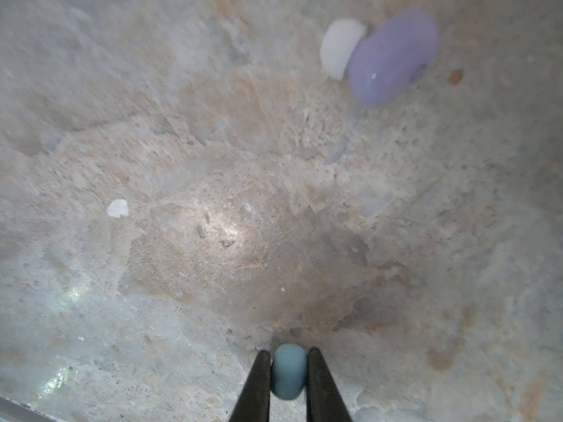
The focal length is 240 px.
Tell me the distance from the viewpoint to the stone table at (214, 226). In centimeters, please. Just the number. 8.8
Estimate depth: the light blue earbud at (288, 370). In centimeters, please. Just the number. 8.5
Judging by depth only, is the spot at (233, 386) nearer to the viewer than the lilac earbud at (392, 55)? No
Need depth of the spot at (245, 360) from the camera. In centimeters, please. Just the number. 10.0
Give the depth of the spot at (420, 338) relative to the camera. In centimeters, please. Just the number. 8.9
Let me know the depth of the spot at (213, 47). In centimeters, please. Just the number. 7.4
Order the spot at (197, 382) and the spot at (561, 208) by distance to the camera: which is closest? spot at (561, 208)
